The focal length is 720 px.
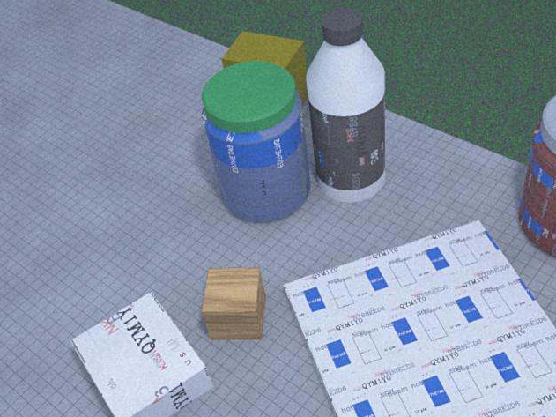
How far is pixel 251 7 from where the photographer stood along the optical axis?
2059 millimetres

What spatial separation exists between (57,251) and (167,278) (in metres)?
0.110

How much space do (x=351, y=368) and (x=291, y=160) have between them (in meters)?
0.173

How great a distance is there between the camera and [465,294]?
541mm

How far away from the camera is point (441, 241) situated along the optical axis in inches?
22.69

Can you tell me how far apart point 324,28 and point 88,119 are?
1.066 ft

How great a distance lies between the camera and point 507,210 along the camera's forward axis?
23.87 inches

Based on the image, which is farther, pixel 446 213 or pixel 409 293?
pixel 446 213

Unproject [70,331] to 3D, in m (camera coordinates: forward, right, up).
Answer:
(0.574, -0.166, -0.098)

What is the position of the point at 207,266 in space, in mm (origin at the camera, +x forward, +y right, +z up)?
(602, -59, -49)

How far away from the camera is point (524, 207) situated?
0.569 m

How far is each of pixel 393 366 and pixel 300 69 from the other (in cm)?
31.3

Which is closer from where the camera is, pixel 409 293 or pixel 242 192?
pixel 409 293

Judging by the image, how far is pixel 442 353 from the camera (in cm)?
51.0

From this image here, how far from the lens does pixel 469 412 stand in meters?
0.479

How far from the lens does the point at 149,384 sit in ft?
1.637

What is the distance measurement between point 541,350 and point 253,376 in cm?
20.2

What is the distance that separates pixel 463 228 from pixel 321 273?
0.120 meters

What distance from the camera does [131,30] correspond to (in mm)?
855

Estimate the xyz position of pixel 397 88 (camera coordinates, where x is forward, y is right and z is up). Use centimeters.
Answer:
(174.6, 28.8, 28.8)
